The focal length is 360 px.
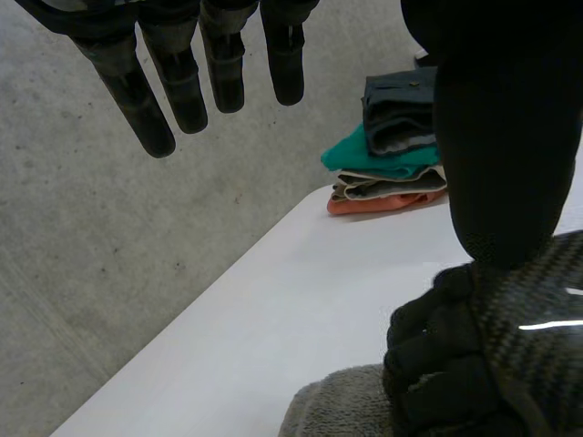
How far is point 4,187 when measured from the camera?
20.73 inches

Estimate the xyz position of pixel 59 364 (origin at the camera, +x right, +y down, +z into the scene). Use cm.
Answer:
(-35.7, 22.0, 54.4)

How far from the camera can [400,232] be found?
519 millimetres

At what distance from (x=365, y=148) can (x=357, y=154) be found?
0.018 meters

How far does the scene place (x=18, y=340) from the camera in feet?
1.689

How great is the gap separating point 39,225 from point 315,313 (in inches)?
17.63

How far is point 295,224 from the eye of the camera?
2.630 ft

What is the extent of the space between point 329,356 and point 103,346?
1.384 feet

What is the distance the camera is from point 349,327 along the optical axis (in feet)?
1.278

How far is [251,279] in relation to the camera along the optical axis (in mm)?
646

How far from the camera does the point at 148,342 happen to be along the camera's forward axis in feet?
2.096

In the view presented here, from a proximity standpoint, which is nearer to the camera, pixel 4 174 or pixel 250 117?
pixel 4 174

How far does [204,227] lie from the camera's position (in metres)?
0.750

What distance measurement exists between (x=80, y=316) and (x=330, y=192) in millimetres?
584

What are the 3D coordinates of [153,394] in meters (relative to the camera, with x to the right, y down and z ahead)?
(-0.184, 0.230, 0.471)

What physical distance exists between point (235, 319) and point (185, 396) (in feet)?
0.448

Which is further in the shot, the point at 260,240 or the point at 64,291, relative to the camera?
the point at 260,240

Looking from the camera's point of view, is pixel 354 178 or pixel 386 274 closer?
pixel 386 274

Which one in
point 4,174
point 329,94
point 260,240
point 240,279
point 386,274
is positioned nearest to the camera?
point 386,274

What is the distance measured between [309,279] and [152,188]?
363 millimetres

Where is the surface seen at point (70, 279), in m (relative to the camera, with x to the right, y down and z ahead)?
(-0.356, 0.094, 0.569)

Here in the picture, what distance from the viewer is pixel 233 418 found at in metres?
0.355

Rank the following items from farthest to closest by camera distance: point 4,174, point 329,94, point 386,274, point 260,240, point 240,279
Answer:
1. point 329,94
2. point 260,240
3. point 240,279
4. point 4,174
5. point 386,274
